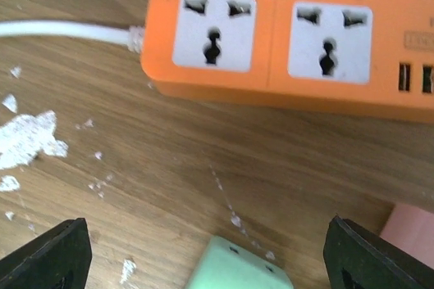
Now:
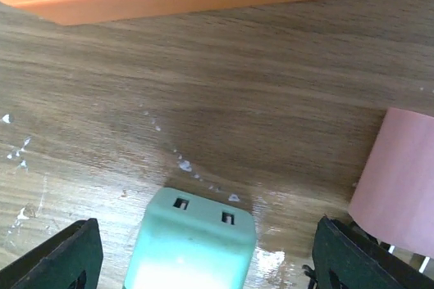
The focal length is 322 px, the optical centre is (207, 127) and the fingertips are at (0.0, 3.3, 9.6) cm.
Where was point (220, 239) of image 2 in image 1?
[267, 282]
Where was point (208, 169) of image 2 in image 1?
[254, 227]
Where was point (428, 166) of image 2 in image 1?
[425, 250]
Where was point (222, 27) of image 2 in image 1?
[284, 121]
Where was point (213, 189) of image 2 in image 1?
[255, 244]
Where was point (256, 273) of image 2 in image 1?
out of view
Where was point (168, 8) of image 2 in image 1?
[253, 102]
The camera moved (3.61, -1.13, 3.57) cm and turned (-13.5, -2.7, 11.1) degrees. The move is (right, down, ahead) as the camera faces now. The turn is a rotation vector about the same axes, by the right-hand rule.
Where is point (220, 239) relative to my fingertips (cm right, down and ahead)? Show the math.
Same point in image 1: (267, 282)
Lens distortion: small
Corrected for the turn = (267, 282) rotated by (13.5, 2.7, -11.1) degrees = (298, 184)
Shift in x = 298 - 220 = 78 px
Pixels from centre = 298 - 207 = 91 px
Depth = (focal length · move right - pixels from centre · move ahead) / shift = (322 · 3.61 - 91 · 3.57) / 78 = (1162.42 - 324.87) / 78 = 837.55 / 78 = 10.7 cm
Right of the camera = (x - centre x) · depth / focal length = (220 - 207) · 10.7 / 322 = 0.4 cm
Down from the camera = (y - centre y) · depth / focal length = (239 - 127) · 10.7 / 322 = 3.7 cm
From the fingertips = (right, down, depth) - fingertips = (0.4, 3.7, 10.7) - (0.0, 3.3, 9.6) = (0.4, 0.4, 1.1) cm
Would closing now pinch that exact spot? maybe
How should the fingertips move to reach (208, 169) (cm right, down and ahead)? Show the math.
Same point in image 1: (254, 227)
Lens distortion: small
Corrected for the turn = (254, 227) rotated by (13.5, 2.7, -11.1) degrees = (278, 137)
Shift in x = 278 - 208 = 70 px
Pixels from centre = 278 - 207 = 71 px
Depth = (focal length · move right - pixels from centre · move ahead) / shift = (322 · 3.61 - 71 · 3.57) / 70 = (1162.42 - 253.47) / 70 = 908.95 / 70 = 13.0 cm
Right of the camera = (x - centre x) · depth / focal length = (208 - 207) · 13.0 / 322 = 0.0 cm
Down from the camera = (y - centre y) · depth / focal length = (169 - 127) · 13.0 / 322 = 1.7 cm
From the fingertips = (right, down, depth) - fingertips = (0.0, 1.7, 13.0) - (0.0, 3.3, 9.6) = (0.0, -1.6, 3.4) cm
Would closing now pinch that exact spot? no
